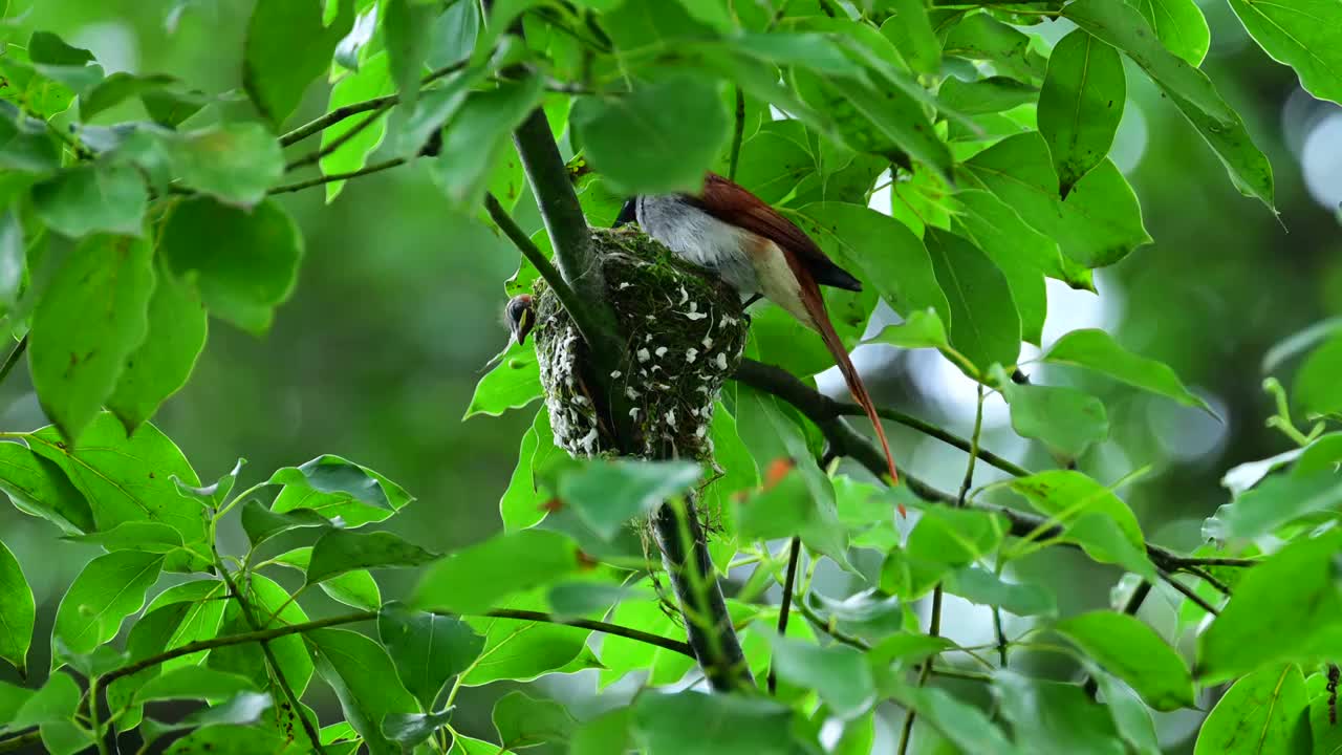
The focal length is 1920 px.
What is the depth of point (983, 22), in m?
0.694
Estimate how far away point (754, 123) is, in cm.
72.2
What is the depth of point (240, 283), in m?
0.518
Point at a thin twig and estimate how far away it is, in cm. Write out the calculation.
Position in the image: (372, 617)
Edge pixels: (102, 677), (686, 645)
Apparent span = √((686 - 102)² + (677 - 645)²) = 585 px
True span ≈ 19.5 cm
Depth = focal length · true span / apparent span = 1920 · 19.5 / 585 = 64.0 cm
